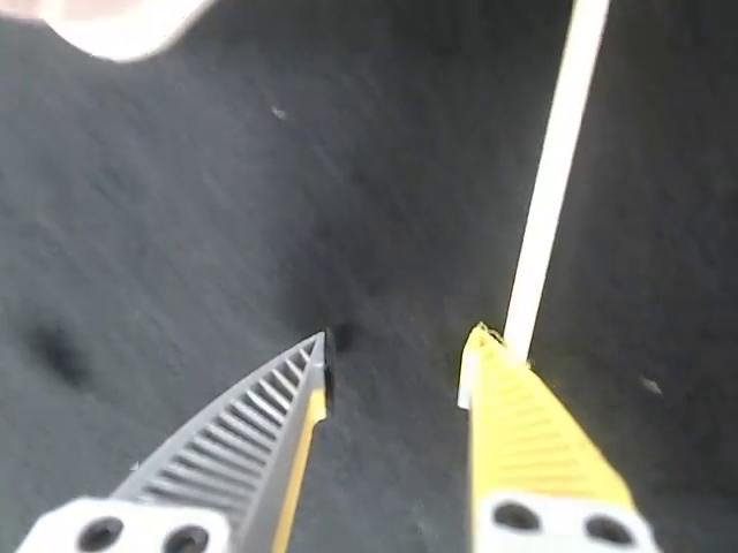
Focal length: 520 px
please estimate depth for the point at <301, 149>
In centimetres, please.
11.5

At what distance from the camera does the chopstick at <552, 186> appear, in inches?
4.4

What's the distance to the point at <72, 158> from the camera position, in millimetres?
122

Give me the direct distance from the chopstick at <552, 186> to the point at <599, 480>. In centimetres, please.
6.0

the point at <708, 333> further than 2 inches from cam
Yes

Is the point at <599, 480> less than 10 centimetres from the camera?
Yes

